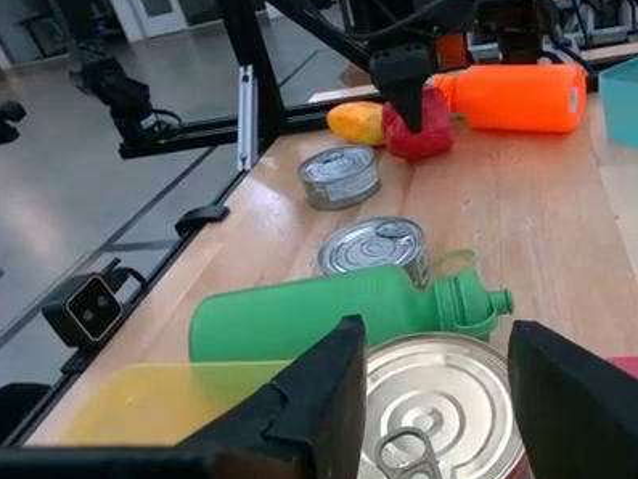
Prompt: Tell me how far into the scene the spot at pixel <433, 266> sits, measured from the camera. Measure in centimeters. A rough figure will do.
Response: 42 centimeters

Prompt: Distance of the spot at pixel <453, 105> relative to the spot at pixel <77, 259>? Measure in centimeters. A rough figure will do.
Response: 241 centimeters

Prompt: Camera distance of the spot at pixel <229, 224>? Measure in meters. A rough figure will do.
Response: 0.58 meters

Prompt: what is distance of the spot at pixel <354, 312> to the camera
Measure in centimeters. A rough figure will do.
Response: 29 centimeters

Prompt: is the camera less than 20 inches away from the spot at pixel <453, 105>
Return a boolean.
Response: false

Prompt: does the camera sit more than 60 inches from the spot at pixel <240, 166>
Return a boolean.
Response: false

